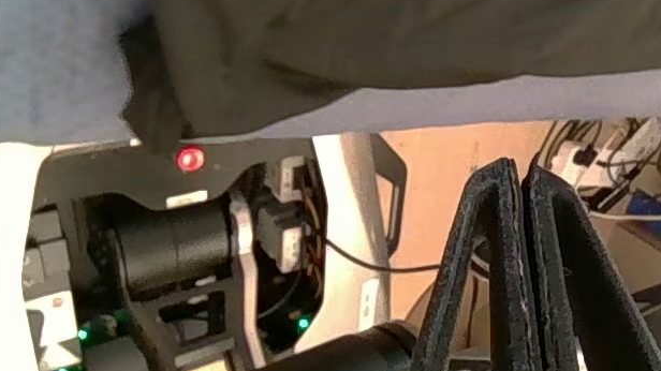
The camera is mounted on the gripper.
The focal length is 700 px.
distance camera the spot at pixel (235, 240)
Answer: I'd estimate 84 cm.
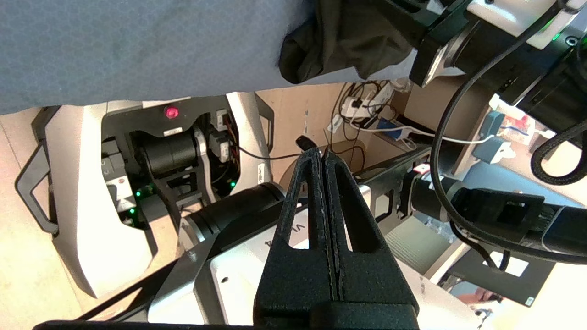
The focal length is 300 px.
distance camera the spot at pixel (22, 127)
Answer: I'd estimate 68 cm.
